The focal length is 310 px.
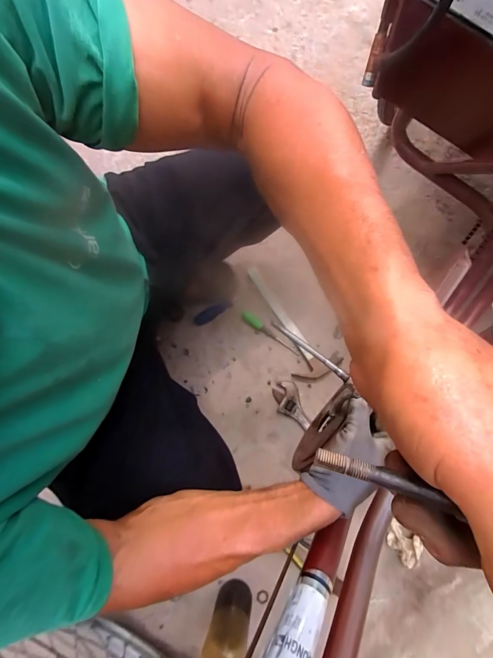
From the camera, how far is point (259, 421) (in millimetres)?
773

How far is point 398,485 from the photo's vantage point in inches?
4.66

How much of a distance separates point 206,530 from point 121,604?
96 millimetres

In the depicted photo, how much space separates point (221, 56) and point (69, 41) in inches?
3.70

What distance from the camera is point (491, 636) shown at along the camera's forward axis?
0.595 meters

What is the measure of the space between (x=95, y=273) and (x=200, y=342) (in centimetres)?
55.3

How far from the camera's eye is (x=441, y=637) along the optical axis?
2.049ft

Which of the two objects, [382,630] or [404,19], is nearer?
[404,19]

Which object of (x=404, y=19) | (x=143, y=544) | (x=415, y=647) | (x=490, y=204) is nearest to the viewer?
(x=143, y=544)

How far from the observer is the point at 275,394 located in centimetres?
77.6

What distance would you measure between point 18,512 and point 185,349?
0.572 m

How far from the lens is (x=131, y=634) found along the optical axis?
706 millimetres

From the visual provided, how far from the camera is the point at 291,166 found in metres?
0.211

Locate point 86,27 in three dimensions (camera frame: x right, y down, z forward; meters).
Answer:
(-0.083, -0.162, 0.177)

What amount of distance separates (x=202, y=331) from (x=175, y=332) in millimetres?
72

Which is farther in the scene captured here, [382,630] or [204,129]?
[382,630]

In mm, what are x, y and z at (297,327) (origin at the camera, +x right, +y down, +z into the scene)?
(144, -5, 798)

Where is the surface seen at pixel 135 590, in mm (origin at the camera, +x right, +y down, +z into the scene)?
(-100, 247, 309)

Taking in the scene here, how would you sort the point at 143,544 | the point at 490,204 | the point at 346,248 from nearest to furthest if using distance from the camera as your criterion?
the point at 346,248, the point at 143,544, the point at 490,204

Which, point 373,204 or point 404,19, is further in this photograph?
point 404,19

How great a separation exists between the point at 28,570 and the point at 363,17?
1594 mm

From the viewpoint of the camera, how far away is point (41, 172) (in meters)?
0.216

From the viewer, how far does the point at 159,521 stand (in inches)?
13.53
